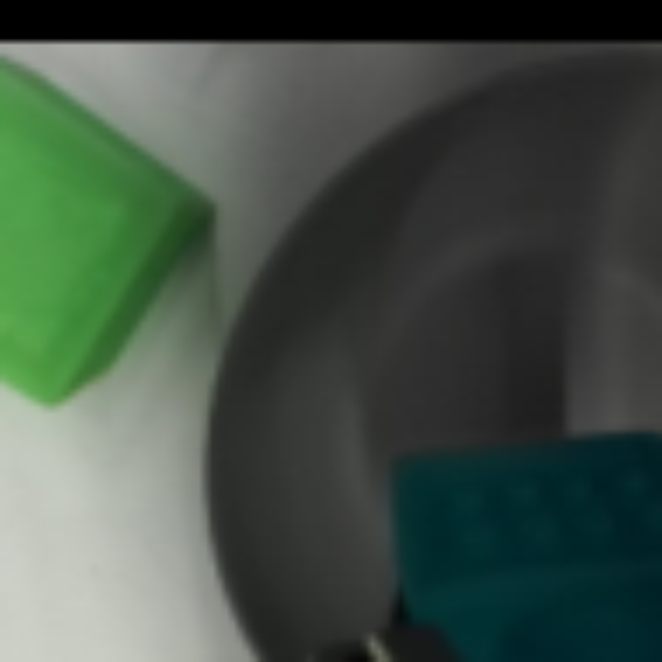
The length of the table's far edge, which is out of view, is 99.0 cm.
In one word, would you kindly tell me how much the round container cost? Unknown
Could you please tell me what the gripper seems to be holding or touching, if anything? Apparently the dark teal object
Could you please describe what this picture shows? A bright green block lies on a pale surface beside a dark grey round bowl, with a dark teal block-like object with rows of small bumps over the bowl and part of a gripper at the bottom edge.
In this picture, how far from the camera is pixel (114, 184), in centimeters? Approx. 18.4 cm.
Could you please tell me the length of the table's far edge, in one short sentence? The table's far edge is 99.0 cm long.
